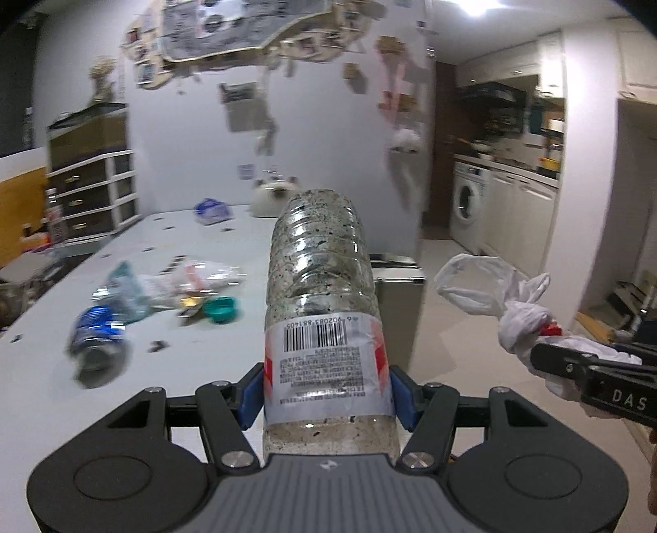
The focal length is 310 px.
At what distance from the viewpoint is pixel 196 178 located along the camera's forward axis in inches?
39.96

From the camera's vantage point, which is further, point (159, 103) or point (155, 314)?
point (159, 103)

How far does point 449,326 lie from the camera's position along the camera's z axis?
5.528ft

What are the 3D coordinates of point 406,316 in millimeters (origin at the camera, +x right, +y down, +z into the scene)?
(284, 58, 1086)

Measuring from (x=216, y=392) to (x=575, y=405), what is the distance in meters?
1.65

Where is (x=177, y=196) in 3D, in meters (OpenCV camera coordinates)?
(-0.584, -0.404, 1.042)

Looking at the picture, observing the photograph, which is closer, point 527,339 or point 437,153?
point 527,339

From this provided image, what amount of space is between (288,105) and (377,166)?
1.277ft

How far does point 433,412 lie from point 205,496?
66 millimetres

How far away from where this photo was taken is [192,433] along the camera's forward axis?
0.848 ft

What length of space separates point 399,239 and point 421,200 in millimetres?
180

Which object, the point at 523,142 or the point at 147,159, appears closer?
the point at 147,159

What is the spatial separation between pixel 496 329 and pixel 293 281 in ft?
6.04

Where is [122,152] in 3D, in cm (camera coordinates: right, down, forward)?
(-75.1, -54.1, 83.6)

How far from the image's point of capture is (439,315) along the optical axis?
1.80 meters

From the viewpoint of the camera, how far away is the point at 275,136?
963mm

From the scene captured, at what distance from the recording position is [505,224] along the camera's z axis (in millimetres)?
2078

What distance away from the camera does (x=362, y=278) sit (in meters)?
0.15

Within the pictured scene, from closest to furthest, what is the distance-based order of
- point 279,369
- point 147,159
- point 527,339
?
1. point 279,369
2. point 527,339
3. point 147,159

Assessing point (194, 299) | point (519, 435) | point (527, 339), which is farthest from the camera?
point (194, 299)

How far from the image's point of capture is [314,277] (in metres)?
0.14

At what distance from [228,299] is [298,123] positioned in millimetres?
793

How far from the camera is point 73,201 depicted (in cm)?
77.7
